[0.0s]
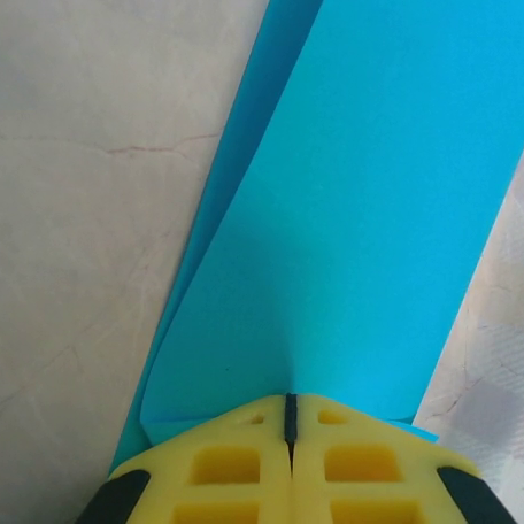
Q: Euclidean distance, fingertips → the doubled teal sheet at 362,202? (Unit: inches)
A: 1.9
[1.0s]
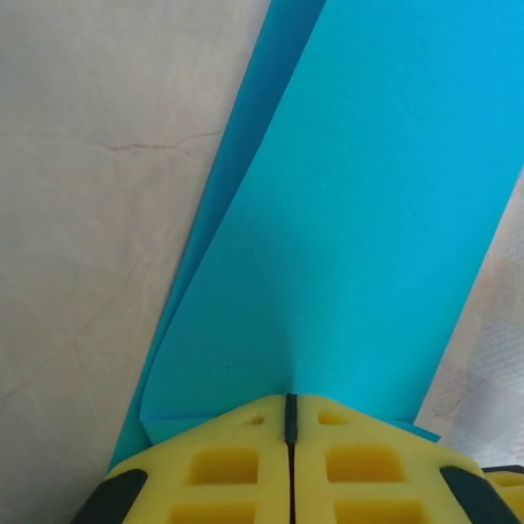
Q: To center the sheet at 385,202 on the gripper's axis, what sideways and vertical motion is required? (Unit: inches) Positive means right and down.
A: [+0.8, -1.6]
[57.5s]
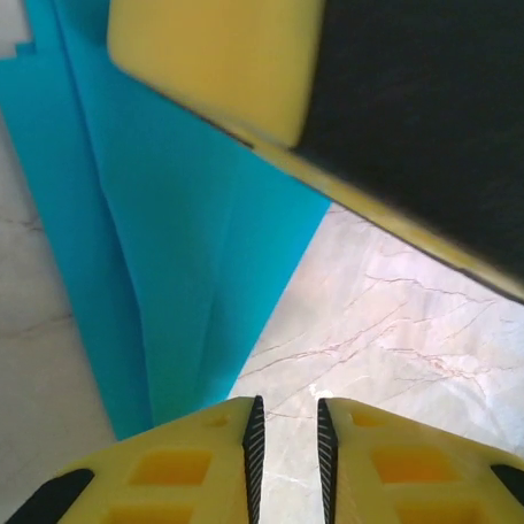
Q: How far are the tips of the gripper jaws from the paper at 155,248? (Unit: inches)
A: 1.7
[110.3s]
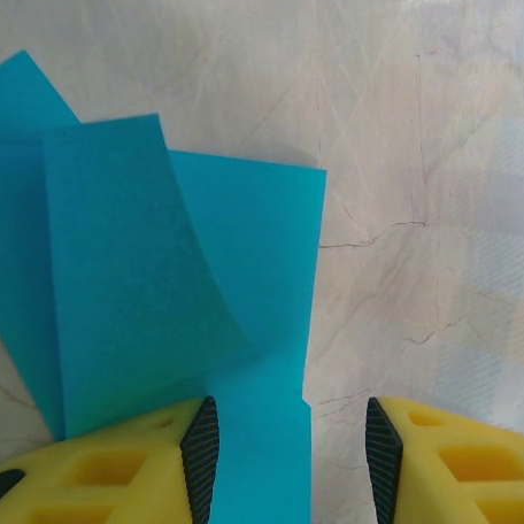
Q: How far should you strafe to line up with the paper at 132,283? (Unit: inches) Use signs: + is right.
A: -1.0
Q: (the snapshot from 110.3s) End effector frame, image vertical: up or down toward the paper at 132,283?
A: up
